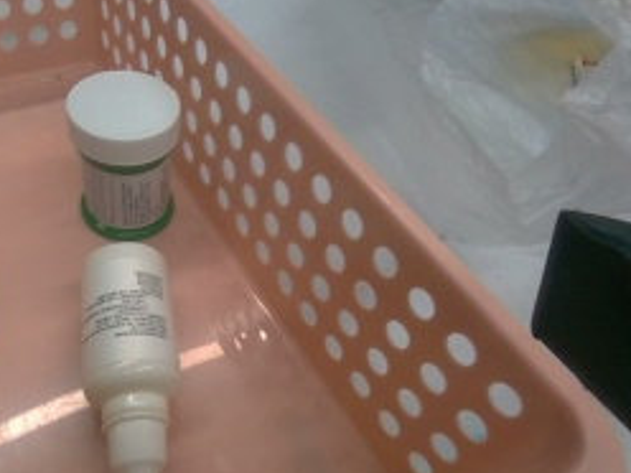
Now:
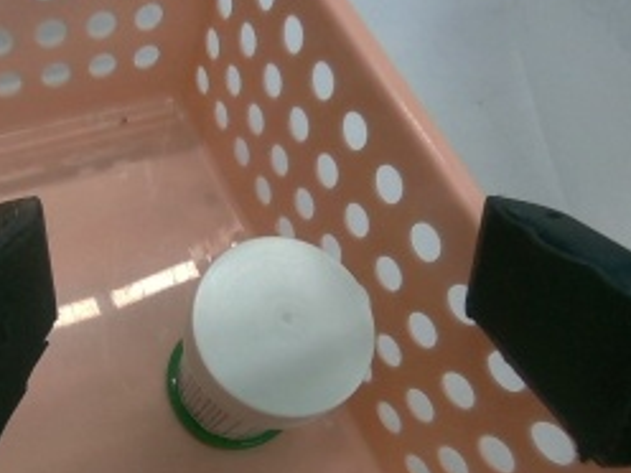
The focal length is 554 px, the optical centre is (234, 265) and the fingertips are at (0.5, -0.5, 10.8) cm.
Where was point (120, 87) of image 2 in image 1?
[53, 53]
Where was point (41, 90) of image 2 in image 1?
[0, 52]
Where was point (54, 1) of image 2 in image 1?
out of view
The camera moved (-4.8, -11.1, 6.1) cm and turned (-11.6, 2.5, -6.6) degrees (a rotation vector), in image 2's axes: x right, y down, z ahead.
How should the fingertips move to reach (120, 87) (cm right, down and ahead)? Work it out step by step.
Same point in image 1: (53, 53)
Lens distortion: small
Corrected for the turn = (53, 53) rotated by (11.6, -2.5, 6.6) degrees = (40, -118)
Disparity in y = -118 − 87 = -205 px
Pixels from centre = -118 − 265 = -383 px
Depth = (focal length × move down − pixels from centre × move ahead) ÷ disparity = (554 × (-11.1) − (-383) × 6.1) ÷ (-205) = (-6149.4 − (-2336.3)) ÷ (-205) = -3813.1 ÷ (-205) = 18.6 cm
Right of the camera = (x − centre x) × depth ÷ focal length = (120 − 234) × 18.6 ÷ 554 = -3.8 cm
Down from the camera = (y − centre y) × depth ÷ focal length = (87 − 265) × 18.6 ÷ 554 = -6.0 cm
Offset = (right, down, depth) − fingertips = (-3.8, -6.0, 18.6) − (0.5, -0.5, 10.8) = (-4.3, -5.5, 7.8) cm
If I closed now, would that point be between the fingertips? no
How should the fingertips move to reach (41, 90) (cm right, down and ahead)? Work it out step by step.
Same point in image 1: (0, 52)
Lens distortion: small
Corrected for the turn = (0, 52) rotated by (11.6, -2.5, 6.6) degrees = (-21, -128)
Disparity in y = -128 − 90 = -218 px
Pixels from centre = -128 − 265 = -393 px
Depth = (focal length × move down − pixels from centre × move ahead) ÷ disparity = (554 × (-11.1) − (-393) × 6.1) ÷ (-218) = (-6149.4 − (-2397.3)) ÷ (-218) = -3752.1 ÷ (-218) = 17.2 cm
Right of the camera = (x − centre x) × depth ÷ focal length = (41 − 234) × 17.2 ÷ 554 = -6.0 cm
Down from the camera = (y − centre y) × depth ÷ focal length = (90 − 265) × 17.2 ÷ 554 = -5.4 cm
Offset = (right, down, depth) − fingertips = (-6.0, -5.4, 17.2) − (0.5, -0.5, 10.8) = (-6.5, -4.9, 6.4) cm
If I closed now, would that point be between the fingertips? no
